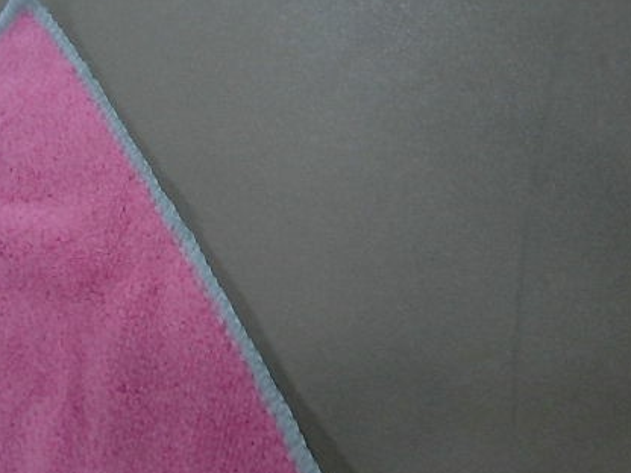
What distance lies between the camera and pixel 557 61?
19.2 cm

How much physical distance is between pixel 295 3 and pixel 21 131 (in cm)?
10.7

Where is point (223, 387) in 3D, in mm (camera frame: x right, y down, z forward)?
(-26, 42, 193)

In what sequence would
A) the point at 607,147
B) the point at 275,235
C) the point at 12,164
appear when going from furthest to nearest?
the point at 12,164 → the point at 275,235 → the point at 607,147

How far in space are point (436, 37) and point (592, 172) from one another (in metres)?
0.059

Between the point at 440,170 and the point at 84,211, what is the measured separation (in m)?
0.114

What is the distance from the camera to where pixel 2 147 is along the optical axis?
24.6 cm

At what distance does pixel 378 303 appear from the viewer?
0.620 feet

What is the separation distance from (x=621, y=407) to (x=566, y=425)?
12 millimetres

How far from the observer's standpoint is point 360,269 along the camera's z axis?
0.193 metres

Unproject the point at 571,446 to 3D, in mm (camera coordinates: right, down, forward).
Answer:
(58, 48, 165)

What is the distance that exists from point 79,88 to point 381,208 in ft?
0.396

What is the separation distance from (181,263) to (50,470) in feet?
0.239

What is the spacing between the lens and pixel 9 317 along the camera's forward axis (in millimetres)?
222

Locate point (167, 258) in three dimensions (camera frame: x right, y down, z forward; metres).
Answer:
(-0.045, 0.007, 0.210)

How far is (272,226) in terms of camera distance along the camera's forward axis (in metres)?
0.205

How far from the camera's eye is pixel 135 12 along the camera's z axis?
0.246m

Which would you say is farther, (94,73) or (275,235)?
(94,73)

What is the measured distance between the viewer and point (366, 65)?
21.0 cm

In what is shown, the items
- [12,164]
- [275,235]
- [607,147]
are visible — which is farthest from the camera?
[12,164]

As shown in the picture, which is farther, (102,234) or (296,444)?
(102,234)

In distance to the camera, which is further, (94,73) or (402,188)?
(94,73)

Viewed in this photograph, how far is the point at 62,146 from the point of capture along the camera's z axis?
23.6cm
